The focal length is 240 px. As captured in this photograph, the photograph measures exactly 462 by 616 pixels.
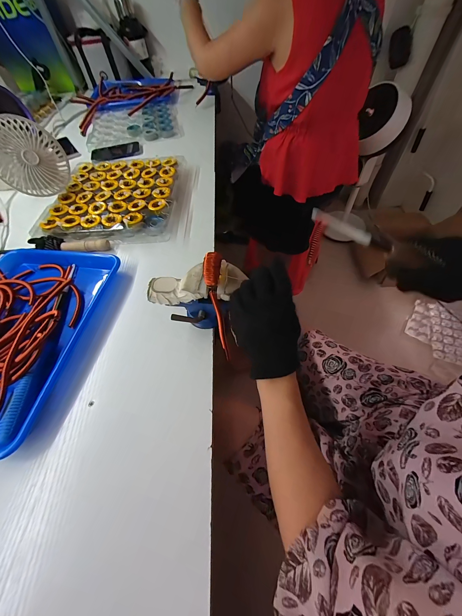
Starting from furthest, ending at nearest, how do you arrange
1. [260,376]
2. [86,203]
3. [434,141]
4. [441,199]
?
[441,199] > [434,141] > [86,203] > [260,376]

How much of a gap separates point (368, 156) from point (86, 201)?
1.271 meters

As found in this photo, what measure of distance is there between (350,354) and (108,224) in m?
0.588

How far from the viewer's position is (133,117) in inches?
33.59

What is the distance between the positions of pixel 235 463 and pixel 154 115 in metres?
1.077

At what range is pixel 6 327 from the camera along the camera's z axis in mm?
395

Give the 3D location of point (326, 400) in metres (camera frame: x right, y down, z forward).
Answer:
(0.210, 0.202, 0.519)

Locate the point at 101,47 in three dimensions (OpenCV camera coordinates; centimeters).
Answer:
(-53.5, -108.0, 97.9)

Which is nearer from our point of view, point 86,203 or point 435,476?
point 435,476

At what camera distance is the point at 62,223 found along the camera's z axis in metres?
0.490

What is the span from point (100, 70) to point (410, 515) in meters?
1.659

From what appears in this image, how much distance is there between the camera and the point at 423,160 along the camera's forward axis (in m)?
1.453

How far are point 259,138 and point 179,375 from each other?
0.920 m

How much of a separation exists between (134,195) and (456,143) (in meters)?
1.891

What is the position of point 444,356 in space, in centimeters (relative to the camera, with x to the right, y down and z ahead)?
(95.0, 21.6, 105.0)

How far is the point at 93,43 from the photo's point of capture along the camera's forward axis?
981mm

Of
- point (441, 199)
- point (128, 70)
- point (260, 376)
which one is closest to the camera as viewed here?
point (260, 376)

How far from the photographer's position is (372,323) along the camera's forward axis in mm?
1403

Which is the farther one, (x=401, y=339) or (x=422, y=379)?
(x=401, y=339)

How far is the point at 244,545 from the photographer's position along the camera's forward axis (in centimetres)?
77.0

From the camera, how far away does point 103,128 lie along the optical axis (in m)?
0.819

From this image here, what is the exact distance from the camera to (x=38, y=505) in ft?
0.889

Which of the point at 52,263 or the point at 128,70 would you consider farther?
the point at 128,70
